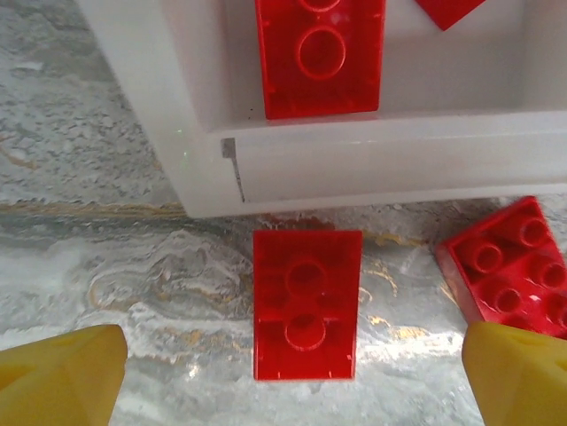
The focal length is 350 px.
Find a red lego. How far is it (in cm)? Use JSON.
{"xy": [306, 270], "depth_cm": 10.7}
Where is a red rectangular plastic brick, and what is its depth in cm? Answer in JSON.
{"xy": [320, 44], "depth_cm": 9.0}
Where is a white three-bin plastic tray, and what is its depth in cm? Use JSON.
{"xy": [469, 123], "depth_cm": 7.6}
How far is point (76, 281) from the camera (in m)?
0.12
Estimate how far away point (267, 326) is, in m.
0.11
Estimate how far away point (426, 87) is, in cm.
11.8
